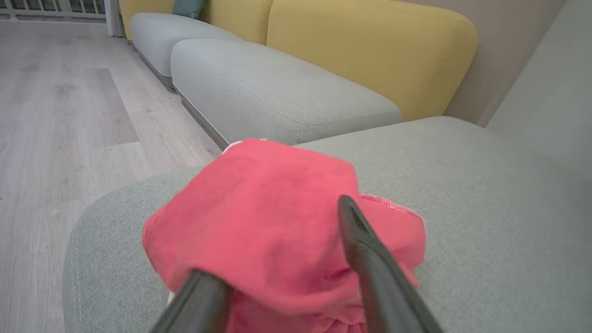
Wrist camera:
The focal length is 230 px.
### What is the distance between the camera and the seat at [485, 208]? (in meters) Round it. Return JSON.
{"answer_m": 0.36}

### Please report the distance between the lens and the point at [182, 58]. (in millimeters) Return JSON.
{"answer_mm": 1147}

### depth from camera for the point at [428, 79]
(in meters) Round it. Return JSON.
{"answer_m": 0.89}

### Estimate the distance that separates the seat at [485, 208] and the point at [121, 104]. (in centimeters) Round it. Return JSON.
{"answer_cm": 165}

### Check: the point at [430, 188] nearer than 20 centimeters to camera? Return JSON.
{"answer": false}

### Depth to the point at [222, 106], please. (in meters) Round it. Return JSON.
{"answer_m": 0.87}

